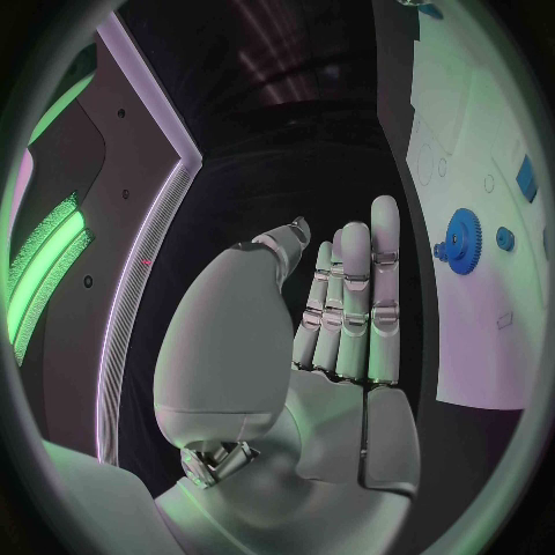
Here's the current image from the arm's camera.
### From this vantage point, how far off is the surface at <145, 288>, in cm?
109.0 cm.

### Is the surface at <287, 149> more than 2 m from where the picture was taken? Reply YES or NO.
NO.

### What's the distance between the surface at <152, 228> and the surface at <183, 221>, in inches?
13.0 in.

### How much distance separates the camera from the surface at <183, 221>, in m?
1.157 m.

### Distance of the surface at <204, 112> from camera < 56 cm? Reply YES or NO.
NO.

